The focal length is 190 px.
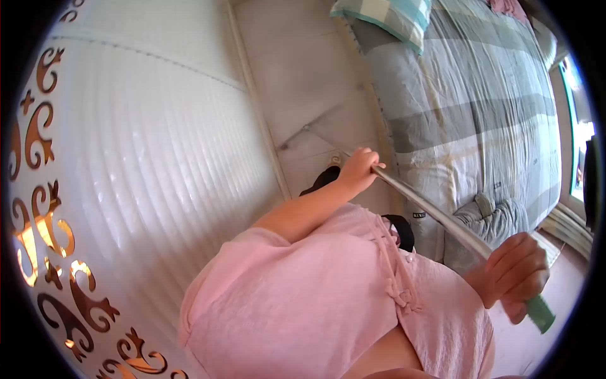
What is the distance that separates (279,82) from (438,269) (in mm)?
1274

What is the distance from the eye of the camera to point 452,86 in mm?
587

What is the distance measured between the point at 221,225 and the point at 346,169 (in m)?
0.389

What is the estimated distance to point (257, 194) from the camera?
85.2 centimetres

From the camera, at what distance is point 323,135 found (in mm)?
1220

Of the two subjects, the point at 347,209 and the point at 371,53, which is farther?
the point at 371,53

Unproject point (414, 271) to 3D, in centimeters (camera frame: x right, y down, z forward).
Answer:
(14.4, 11.5, 20.3)

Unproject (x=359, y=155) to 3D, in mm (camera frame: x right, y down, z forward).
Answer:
(129, -66, 432)

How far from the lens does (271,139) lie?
4.068 ft

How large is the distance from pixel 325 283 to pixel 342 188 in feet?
0.865

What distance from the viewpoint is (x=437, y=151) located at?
679 millimetres

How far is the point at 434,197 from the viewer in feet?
2.446

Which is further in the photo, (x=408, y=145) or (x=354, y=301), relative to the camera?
(x=408, y=145)

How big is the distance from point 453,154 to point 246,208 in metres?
0.913

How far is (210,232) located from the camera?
0.467m

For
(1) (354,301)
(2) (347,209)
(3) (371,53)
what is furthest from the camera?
(3) (371,53)

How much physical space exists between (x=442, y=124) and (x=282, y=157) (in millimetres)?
977

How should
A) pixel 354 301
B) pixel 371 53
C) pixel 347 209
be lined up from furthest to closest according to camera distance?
pixel 371 53 > pixel 347 209 > pixel 354 301

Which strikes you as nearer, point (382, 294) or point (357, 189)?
point (382, 294)

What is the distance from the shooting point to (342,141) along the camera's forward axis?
47.59 inches

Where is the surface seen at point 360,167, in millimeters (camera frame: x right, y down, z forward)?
(125, -36, 415)

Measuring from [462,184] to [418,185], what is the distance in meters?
0.261

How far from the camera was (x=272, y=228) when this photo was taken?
0.382m
